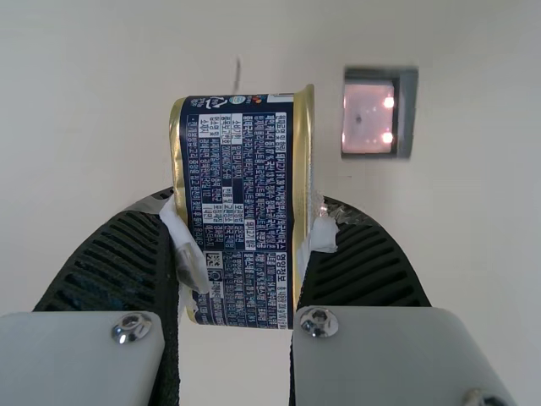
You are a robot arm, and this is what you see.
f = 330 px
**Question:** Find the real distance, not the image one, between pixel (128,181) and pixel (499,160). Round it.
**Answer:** 27 cm.

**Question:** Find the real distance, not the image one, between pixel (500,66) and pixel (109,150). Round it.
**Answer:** 28 cm.

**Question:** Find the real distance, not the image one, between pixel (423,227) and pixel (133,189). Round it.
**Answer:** 21 cm.

